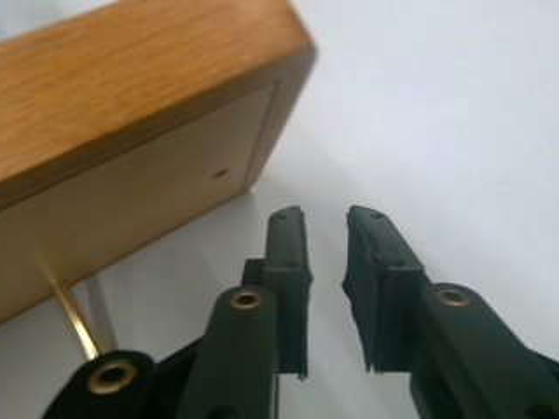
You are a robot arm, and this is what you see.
- What's the depth to point 210,205? Measure in inches. Tell me briefly.
- The depth is 6.4 in.
- how much further is point 530,130 than point 554,332 from the cam
Measure in inches. Tell me briefly.
- Around 1.9 in deeper.
- Give me the depth of the thin brass stand rod near 74,320. Measure in inches. Tell me briefly.
- Its depth is about 5.8 in.
- Say the depth of point 378,332. Measure in inches. Tell me briefly.
- 3.0 in.
